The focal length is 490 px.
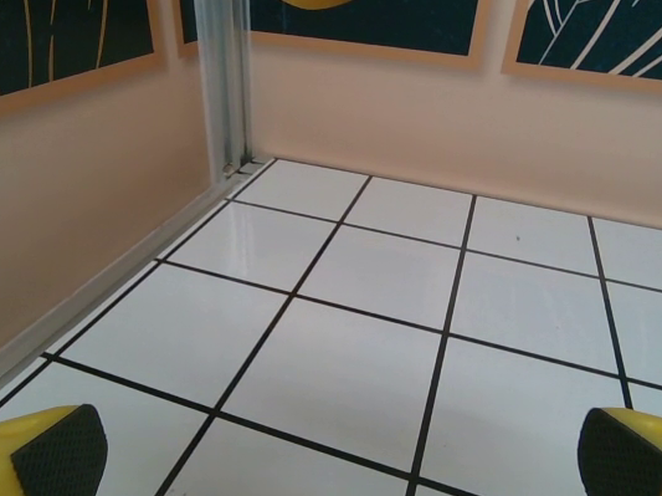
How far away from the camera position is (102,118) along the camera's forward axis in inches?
14.56

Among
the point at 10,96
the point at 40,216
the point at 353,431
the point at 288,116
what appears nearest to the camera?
the point at 353,431

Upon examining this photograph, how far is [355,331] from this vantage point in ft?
0.962

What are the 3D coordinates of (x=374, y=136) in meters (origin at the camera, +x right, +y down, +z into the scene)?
(0.044, -0.113, 0.497)

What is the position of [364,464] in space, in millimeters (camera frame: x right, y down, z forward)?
(15, 97, 220)

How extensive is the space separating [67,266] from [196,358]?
15.9 cm

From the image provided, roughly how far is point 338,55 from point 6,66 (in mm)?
280

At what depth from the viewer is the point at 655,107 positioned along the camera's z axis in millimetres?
405

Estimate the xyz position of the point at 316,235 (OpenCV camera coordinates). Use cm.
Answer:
(-1.2, -1.0, 38.4)

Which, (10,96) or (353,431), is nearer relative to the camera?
(353,431)

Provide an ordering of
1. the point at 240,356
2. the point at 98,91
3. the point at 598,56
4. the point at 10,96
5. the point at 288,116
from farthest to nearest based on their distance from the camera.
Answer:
1. the point at 288,116
2. the point at 598,56
3. the point at 98,91
4. the point at 10,96
5. the point at 240,356

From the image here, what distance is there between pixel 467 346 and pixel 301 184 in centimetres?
23.3

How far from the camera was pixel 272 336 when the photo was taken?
0.287 meters

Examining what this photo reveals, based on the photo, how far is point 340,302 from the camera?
1.035 feet

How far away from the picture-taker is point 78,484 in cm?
8.7

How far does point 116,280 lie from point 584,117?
1.325 ft

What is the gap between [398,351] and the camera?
0.920 feet

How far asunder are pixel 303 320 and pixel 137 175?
0.694 feet

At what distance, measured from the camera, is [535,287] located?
0.337 m

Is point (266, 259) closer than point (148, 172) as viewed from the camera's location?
Yes

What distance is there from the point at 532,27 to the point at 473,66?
5.5 centimetres

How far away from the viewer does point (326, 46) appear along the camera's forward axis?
0.472 meters

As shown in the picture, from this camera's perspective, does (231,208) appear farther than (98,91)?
Yes
